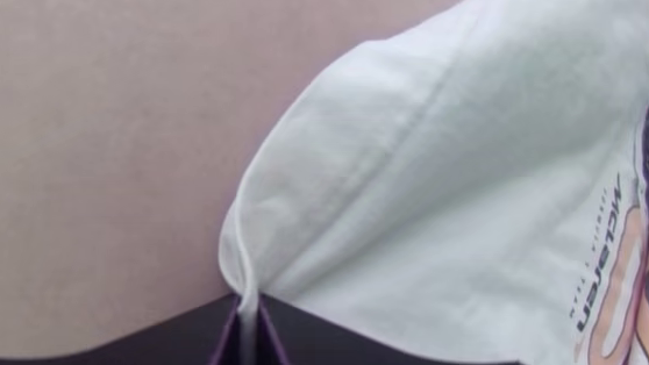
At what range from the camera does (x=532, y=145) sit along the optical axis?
0.471 feet

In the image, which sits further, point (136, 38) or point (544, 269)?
point (544, 269)

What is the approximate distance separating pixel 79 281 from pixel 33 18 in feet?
0.297

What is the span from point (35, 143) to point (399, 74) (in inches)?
4.37

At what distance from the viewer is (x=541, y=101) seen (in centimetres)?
13.7

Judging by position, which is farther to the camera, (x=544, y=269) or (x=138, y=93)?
(x=544, y=269)

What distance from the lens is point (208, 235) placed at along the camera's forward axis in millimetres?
111

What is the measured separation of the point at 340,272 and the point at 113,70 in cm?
9.4

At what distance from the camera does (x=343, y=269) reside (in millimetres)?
119

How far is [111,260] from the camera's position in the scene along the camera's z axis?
0.100 meters

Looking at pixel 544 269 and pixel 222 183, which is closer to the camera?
pixel 222 183

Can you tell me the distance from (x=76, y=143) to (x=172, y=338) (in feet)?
0.238

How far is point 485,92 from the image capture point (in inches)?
4.82

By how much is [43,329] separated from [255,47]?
0.111 meters

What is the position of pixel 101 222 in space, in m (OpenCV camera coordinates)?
(-0.063, 0.011, 0.101)

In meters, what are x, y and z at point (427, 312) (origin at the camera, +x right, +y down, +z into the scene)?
(0.036, 0.043, 0.128)

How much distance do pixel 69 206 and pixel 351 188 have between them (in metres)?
0.082

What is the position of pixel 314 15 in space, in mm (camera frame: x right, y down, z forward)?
(-2, -58, 132)

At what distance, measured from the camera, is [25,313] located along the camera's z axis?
89mm

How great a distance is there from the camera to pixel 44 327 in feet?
0.297

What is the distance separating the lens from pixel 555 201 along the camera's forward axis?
15.4 centimetres
